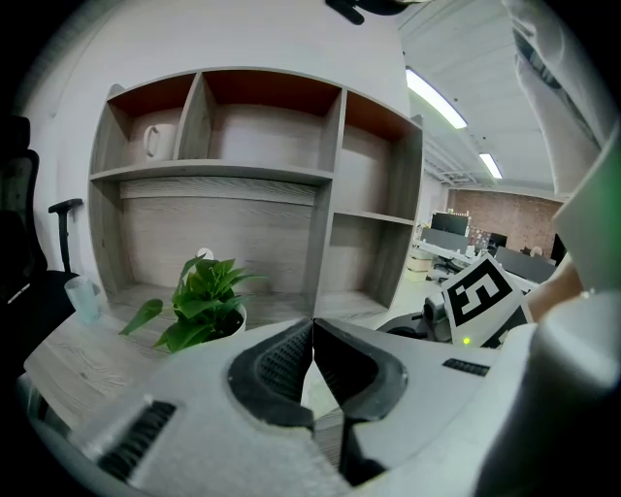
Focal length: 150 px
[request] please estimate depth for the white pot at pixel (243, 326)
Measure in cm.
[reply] 20 cm
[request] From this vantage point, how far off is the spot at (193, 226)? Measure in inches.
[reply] 13 in
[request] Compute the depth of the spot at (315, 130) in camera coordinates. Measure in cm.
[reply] 35 cm
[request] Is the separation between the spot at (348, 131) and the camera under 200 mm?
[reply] no
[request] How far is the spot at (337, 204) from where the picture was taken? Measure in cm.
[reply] 42 cm
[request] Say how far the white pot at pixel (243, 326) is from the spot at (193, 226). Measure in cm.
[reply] 31 cm
